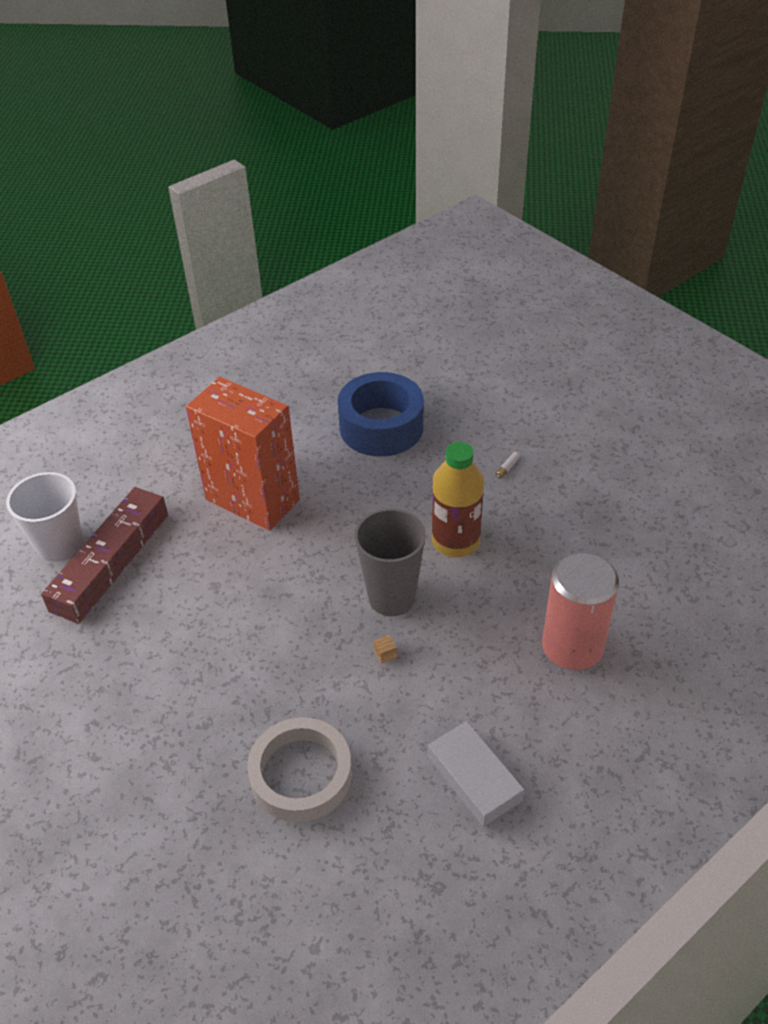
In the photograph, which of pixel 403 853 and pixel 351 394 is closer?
pixel 403 853

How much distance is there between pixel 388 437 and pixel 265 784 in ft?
1.598

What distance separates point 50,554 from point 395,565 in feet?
1.385

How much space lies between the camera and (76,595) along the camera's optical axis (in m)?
1.140

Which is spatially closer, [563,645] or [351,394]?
[563,645]

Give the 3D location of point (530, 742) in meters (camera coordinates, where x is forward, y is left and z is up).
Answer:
(1.043, -0.147, -0.232)

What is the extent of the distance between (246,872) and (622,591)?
1.678 feet

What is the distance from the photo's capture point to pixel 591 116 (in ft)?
11.928

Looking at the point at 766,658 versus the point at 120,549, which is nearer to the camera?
the point at 766,658

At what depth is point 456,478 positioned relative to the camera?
112.9 centimetres

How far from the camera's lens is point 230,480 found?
121.8cm

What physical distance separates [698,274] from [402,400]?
1.915 meters

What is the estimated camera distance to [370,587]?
3.687 feet

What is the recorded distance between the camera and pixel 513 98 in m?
2.087

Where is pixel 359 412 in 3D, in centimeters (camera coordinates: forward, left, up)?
(137.8, 3.3, 13.2)

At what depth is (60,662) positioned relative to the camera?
1.122m

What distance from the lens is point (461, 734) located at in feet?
3.360

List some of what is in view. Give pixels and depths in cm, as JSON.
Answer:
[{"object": "cup", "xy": [390, 542], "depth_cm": 114.6}, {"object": "box", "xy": [475, 773], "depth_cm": 99.5}]
